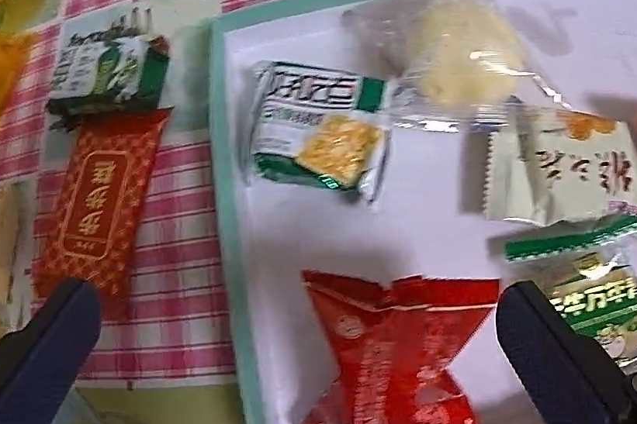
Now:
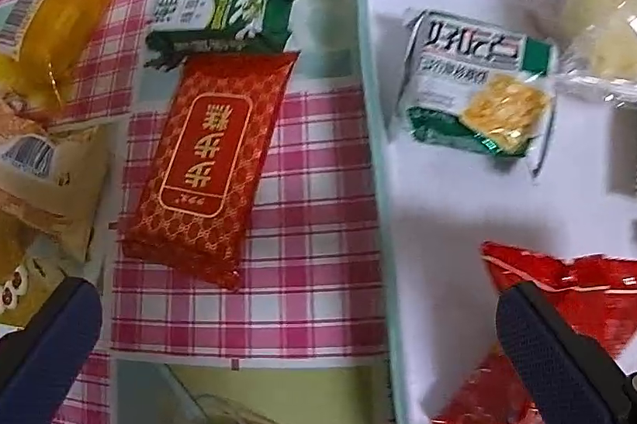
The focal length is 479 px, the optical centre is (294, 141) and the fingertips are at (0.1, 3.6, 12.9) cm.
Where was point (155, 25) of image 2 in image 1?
[52, 93]
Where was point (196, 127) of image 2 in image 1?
[87, 182]
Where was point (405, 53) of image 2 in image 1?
[253, 103]
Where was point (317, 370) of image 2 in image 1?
[195, 388]
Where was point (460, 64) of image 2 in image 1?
[299, 109]
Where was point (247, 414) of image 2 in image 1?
out of view
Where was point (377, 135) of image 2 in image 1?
[229, 180]
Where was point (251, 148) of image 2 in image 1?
[130, 197]
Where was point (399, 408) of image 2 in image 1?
[253, 420]
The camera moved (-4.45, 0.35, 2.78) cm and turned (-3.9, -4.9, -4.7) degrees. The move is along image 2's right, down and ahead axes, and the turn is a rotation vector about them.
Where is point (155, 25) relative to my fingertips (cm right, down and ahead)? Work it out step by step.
In image 1: (52, 93)
Lens distortion: too large to triangulate
Depth ≈ 22.8 cm
Right of the camera ≈ -7.0 cm
Down from the camera ≈ -5.8 cm
From the fingertips = (right, down, depth) - fingertips = (-7.0, -5.8, 22.8) - (0.1, 3.6, 12.9) = (-7.1, -9.4, 9.9) cm
Would closing now pinch that exact spot? no
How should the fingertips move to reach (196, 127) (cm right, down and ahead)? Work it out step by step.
In image 1: (87, 182)
Lens distortion: too large to triangulate
Depth ≈ 21.8 cm
Right of the camera = (x - centre x) × depth / focal length = (196 - 294) × 21.8 / 479 = -4.5 cm
Down from the camera = (y - centre y) × depth / focal length = (127 - 141) × 21.8 / 479 = -0.6 cm
From the fingertips = (right, down, depth) - fingertips = (-4.5, -0.6, 21.8) - (0.1, 3.6, 12.9) = (-4.6, -4.2, 8.9) cm
Would closing now pinch that exact spot? no
